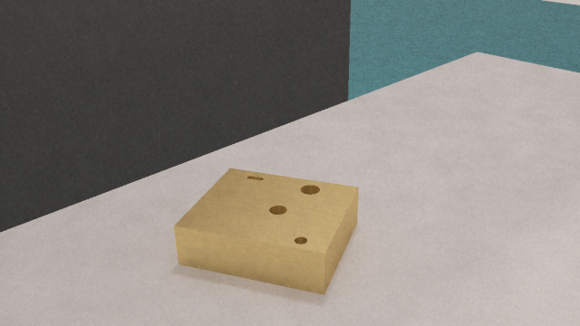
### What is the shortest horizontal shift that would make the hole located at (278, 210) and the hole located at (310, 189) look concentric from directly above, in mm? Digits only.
45

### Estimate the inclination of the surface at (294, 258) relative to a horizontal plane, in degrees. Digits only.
90

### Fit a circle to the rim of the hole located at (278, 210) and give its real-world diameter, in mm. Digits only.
15

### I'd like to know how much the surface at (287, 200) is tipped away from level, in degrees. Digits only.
0

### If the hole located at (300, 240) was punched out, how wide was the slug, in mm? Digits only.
10

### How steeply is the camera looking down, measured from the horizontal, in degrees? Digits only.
26

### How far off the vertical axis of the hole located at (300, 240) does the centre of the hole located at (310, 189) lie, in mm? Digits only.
81

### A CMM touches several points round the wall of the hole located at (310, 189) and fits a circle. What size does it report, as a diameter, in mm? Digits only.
18

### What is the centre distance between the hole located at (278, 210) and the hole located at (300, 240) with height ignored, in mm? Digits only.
50

